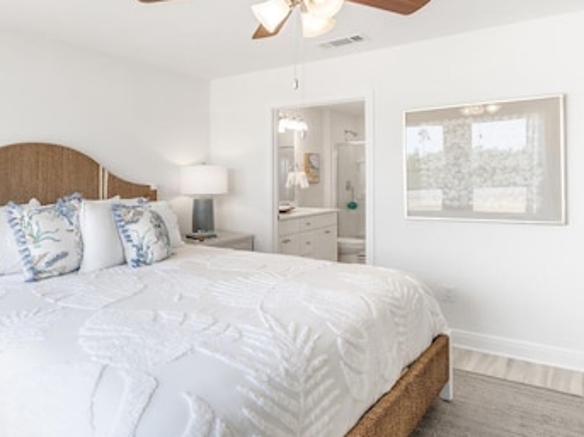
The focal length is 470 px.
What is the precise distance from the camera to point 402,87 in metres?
3.84

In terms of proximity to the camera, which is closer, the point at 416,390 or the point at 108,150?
the point at 416,390

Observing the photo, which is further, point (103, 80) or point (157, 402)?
point (103, 80)

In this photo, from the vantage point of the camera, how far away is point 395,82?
3.86m

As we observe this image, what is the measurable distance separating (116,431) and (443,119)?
10.8ft

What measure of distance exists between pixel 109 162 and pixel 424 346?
2.56m

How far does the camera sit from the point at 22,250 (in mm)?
2174

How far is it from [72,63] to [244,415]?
9.86 feet

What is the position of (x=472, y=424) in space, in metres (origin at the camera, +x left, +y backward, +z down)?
(-0.86, -2.65, 1.03)

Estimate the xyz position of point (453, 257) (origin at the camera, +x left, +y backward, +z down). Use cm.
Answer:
(-114, -380, 28)

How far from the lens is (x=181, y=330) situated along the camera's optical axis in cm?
152

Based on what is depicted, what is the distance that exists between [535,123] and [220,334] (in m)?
2.83

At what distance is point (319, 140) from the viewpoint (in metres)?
6.96

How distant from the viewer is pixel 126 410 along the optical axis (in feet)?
3.49

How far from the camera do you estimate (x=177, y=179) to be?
4.30 meters

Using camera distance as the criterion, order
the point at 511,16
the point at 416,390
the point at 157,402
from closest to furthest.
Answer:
the point at 157,402 < the point at 416,390 < the point at 511,16

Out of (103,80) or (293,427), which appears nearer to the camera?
(293,427)

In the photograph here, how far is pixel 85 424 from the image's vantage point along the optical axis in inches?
41.2

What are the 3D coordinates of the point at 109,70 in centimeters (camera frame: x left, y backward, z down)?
(147, -352, -120)

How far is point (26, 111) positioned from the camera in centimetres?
290

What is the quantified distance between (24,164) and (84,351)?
2083 mm

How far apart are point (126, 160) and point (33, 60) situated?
3.55ft

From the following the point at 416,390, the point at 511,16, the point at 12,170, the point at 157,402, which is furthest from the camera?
the point at 511,16
